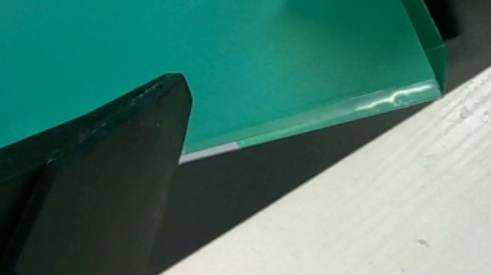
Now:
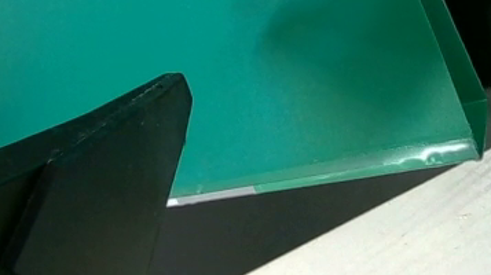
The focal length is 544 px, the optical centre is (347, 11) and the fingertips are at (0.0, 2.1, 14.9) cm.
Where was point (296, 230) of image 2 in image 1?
[275, 182]
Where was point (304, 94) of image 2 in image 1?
[277, 53]
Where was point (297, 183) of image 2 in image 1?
[277, 135]
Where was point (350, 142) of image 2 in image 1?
[324, 92]
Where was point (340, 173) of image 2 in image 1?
[315, 121]
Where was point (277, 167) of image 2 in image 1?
[257, 121]
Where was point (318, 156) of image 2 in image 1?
[295, 108]
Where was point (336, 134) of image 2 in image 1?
[312, 86]
